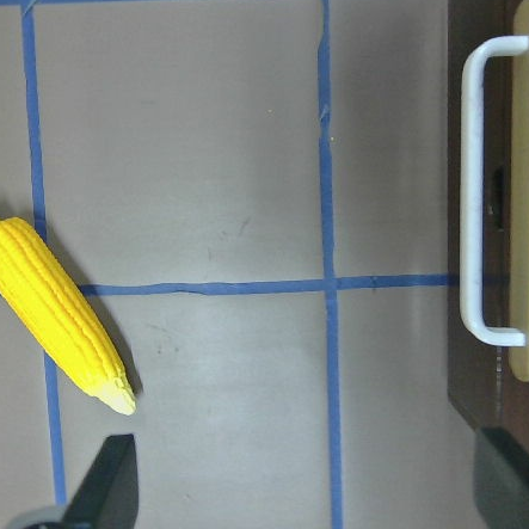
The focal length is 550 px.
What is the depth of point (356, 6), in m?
0.45
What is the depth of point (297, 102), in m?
0.45
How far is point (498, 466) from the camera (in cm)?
13.0
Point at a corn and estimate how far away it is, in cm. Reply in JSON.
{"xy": [12, 254], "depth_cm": 42.4}
